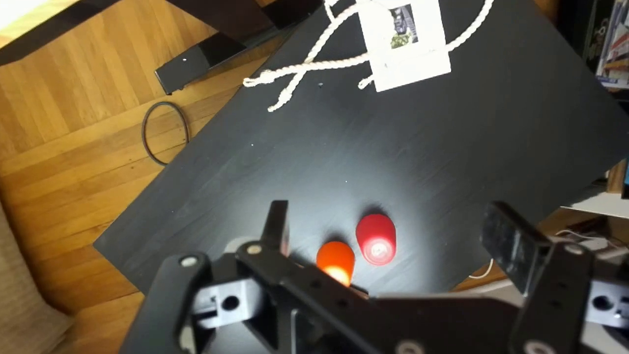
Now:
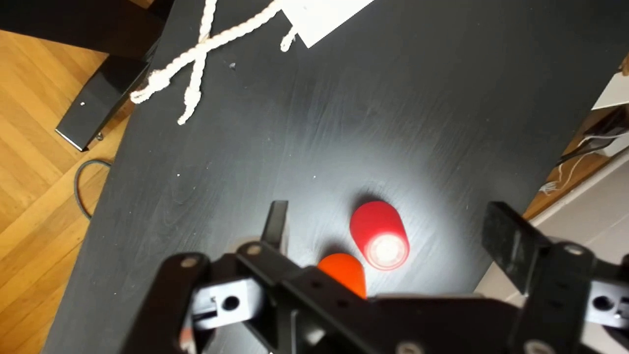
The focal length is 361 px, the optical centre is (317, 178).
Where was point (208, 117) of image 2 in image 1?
[289, 113]
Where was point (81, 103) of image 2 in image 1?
[183, 59]
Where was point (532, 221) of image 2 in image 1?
[498, 283]
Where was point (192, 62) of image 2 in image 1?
[295, 73]
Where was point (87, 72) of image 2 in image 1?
[193, 36]
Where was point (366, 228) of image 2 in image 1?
[368, 232]
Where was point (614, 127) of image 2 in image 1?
[590, 230]
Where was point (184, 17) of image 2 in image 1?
[301, 42]
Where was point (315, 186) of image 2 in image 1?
[344, 188]
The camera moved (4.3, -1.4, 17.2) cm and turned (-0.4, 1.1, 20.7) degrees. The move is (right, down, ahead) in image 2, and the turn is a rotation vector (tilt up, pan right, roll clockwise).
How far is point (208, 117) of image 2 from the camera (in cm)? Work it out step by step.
Match in image 1: (289, 113)
Lens distortion: small
Without the rotation = (289, 113) rotated by (0.4, -1.1, -20.7) degrees = (260, 126)
Disparity in x = 260 - 208 = 52 px
Pixels from centre = 260 - 317 = -57 px
Depth = (focal length * move right - pixels from centre * move ahead) / disparity = (361 * 4.3 - (-57) * 17.2) / 52 = (1552.3 - (-980.4)) / 52 = 2532.7 / 52 = 48.7 cm
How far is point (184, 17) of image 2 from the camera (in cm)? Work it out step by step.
Match in image 1: (301, 42)
Lens distortion: small
Without the rotation = (301, 42) rotated by (0.4, -1.1, -20.7) degrees = (246, 55)
Disparity in x = 246 - 184 = 62 px
Pixels from centre = 246 - 317 = -71 px
Depth = (focal length * move right - pixels from centre * move ahead) / disparity = (361 * 4.3 - (-71) * 17.2) / 62 = (1552.3 - (-1221.2)) / 62 = 2773.5 / 62 = 44.7 cm
